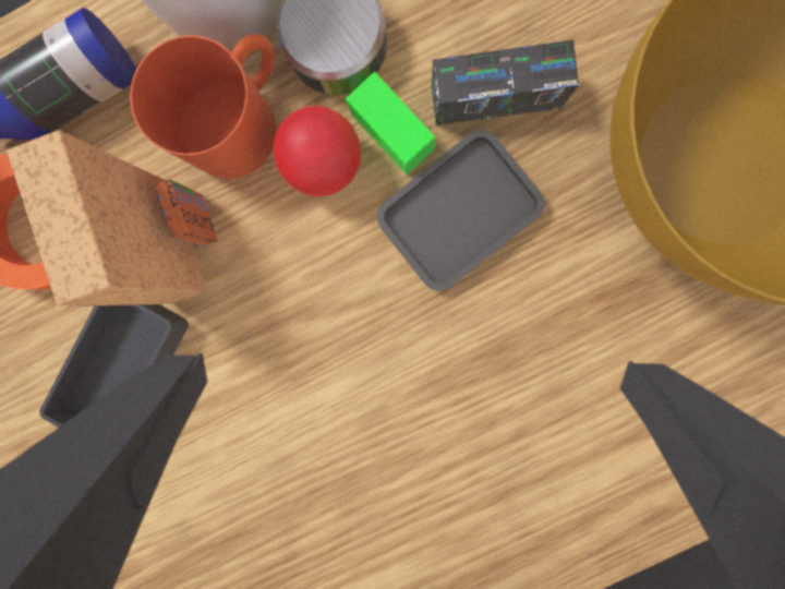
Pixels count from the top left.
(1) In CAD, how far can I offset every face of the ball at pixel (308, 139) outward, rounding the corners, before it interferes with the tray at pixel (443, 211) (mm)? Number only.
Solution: 30
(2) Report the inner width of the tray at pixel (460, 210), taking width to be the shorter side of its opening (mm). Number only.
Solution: 76
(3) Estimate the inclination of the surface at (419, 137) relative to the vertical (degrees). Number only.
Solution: 90
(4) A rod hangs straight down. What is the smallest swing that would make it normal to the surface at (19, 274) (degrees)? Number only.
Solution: 0
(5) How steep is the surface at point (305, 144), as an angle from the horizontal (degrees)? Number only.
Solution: 8
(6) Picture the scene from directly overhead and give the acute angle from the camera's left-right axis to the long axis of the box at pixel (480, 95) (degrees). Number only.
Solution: 6
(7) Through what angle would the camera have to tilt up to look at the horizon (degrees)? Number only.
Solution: 87
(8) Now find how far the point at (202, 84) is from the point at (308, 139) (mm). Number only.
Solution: 132
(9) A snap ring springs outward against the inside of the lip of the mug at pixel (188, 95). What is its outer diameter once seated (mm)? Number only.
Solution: 82
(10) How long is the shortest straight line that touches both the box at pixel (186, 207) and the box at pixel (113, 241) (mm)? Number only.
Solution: 9
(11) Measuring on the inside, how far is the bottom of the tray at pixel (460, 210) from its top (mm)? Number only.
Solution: 9
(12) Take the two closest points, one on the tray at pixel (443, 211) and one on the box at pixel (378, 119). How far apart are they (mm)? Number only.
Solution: 8
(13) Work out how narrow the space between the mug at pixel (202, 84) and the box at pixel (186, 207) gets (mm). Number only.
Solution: 17
